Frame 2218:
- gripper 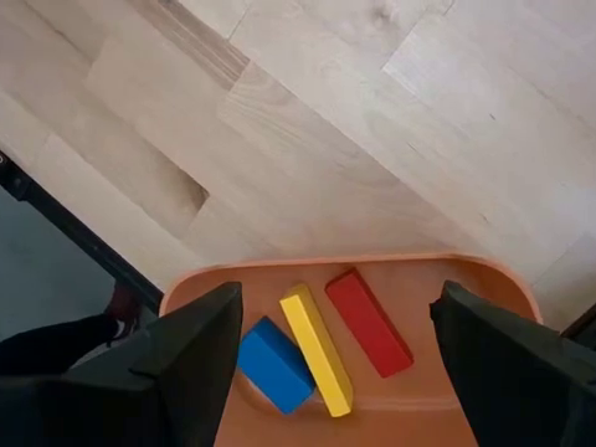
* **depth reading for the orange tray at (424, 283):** 27.6 cm.
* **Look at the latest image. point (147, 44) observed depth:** 29.3 cm.
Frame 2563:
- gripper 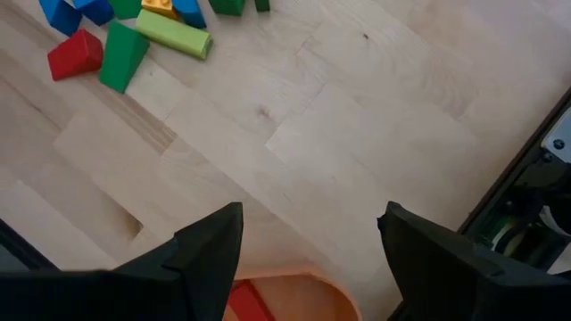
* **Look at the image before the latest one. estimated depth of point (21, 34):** 31.5 cm.
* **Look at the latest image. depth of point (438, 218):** 28.7 cm.
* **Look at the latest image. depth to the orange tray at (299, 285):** 28.6 cm.
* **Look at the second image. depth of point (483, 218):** 26.3 cm.
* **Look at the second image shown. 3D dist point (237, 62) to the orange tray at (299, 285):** 23.5 cm.
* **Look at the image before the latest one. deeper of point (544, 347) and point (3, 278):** Point (3, 278).
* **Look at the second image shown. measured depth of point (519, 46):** 28.9 cm.
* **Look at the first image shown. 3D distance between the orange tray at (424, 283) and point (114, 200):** 24.6 cm.
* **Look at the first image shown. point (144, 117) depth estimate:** 30.4 cm.
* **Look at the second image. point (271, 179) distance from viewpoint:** 29.4 cm.
